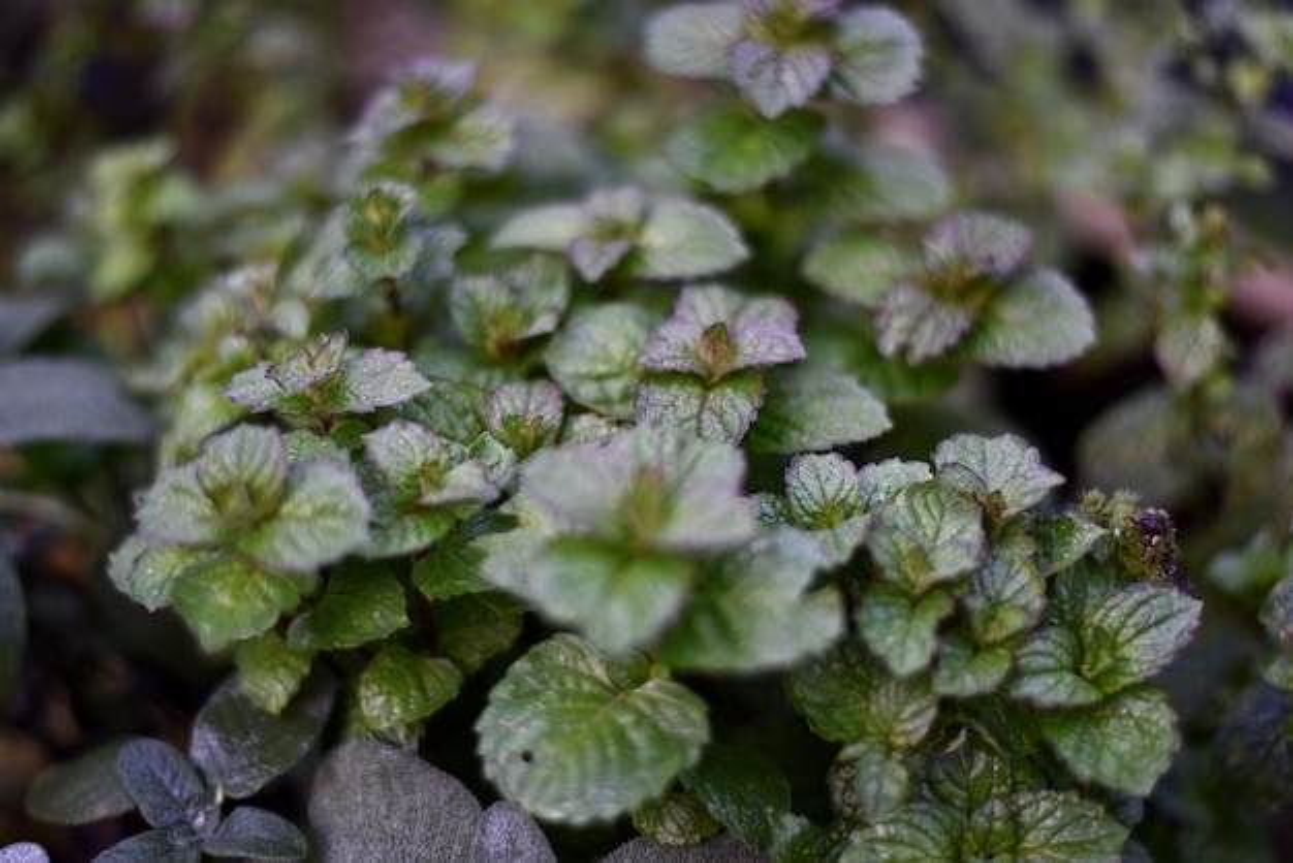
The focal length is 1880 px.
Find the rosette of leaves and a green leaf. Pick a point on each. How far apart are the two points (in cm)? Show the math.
Rosette of leaves: pixel (240, 533), depth ≈ 36.6 cm
Green leaf: pixel (587, 731), depth ≈ 35.2 cm
Gap across the image ≈ 7.7 cm
Depth gap = 36.6 - 35.2 = 1.4 cm
Distance = sqrt(gap across the image^2 + depth gap^2) = sqrt(7.7^2 + 1.4^2) = 7.8 cm
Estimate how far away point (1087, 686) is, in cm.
36.3
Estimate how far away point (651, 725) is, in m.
0.352
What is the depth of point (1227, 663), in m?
0.447
